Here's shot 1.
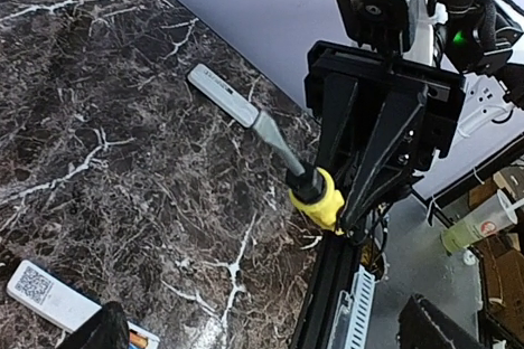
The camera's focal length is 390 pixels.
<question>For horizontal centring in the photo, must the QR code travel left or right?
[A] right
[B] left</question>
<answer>[A]</answer>
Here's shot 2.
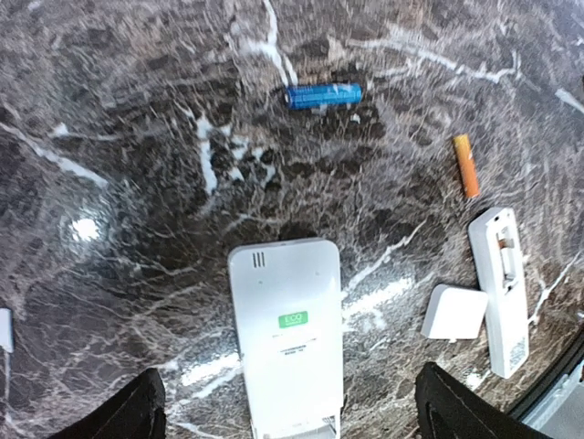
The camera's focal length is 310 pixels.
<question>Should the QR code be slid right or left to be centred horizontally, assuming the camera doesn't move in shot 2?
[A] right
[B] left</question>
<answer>[B]</answer>
